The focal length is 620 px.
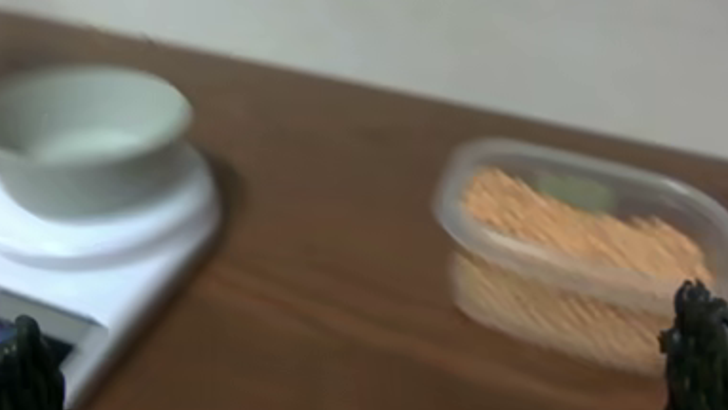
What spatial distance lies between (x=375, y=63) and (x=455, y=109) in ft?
0.31

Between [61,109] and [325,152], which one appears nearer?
[61,109]

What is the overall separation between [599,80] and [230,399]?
44.9cm

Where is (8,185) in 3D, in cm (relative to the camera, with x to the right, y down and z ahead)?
(-19.1, -1.1, 32.4)

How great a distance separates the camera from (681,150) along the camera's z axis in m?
0.59

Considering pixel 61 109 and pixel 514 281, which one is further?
pixel 61 109

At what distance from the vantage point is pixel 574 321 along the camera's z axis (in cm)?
33.2

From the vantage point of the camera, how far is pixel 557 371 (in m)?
0.34

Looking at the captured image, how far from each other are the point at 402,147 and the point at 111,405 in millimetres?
319

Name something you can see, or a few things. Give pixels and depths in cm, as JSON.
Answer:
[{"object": "bowl", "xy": [76, 135], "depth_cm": 39.7}]

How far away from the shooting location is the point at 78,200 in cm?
32.5

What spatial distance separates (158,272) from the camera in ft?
1.11

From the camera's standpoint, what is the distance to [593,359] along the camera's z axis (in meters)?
0.35

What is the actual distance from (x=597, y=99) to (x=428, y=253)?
0.28 metres

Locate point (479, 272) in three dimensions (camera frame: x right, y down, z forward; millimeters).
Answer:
(62, 36, 340)

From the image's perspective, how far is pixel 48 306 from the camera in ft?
1.01

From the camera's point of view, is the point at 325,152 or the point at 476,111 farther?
the point at 476,111

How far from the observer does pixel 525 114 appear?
24.15 inches
